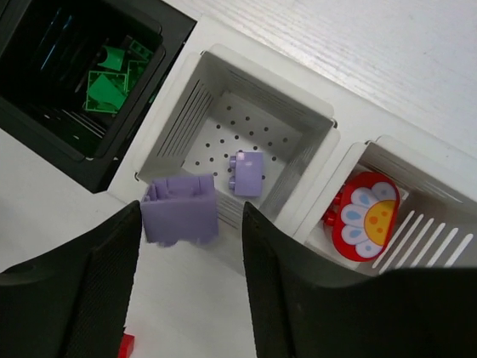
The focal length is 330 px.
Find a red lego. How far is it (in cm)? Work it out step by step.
Location: (360, 215)
Opposite edges: (341, 253), (387, 178)
Span in the image = √((387 − 341)² + (253 − 178)²) = 88 px
True span ≈ 6.1 cm
Depth = focal length × true span / span in the image = 330 × 6.1 / 88 = 22.9 cm
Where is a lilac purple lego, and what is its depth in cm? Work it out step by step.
Location: (179, 211)
Opposite edges: (142, 213), (216, 208)
Span in the image = √((216 − 142)² + (213 − 208)²) = 74 px
True span ≈ 3.2 cm
Depth = focal length × true span / span in the image = 330 × 3.2 / 74 = 14.3 cm
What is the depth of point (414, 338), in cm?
3.3
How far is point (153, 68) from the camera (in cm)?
17.1
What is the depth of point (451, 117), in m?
0.267
